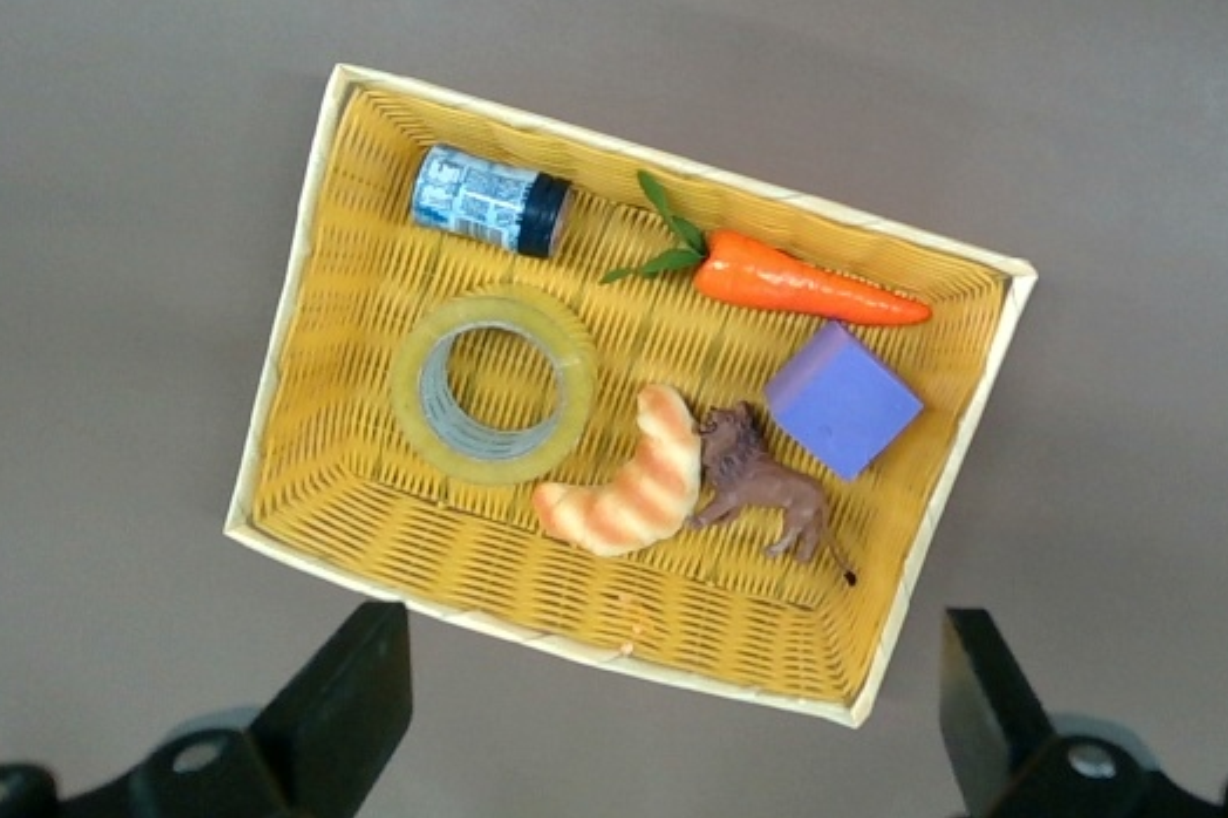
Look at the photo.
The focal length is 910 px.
Holding which one near the lens would still let the robot see more of the scene, the tape or the brown basket at (340, 500)?
the tape
If only a small patch of counter is free, is the tape the worse one to put there rather than the brown basket at (340, 500)?
no
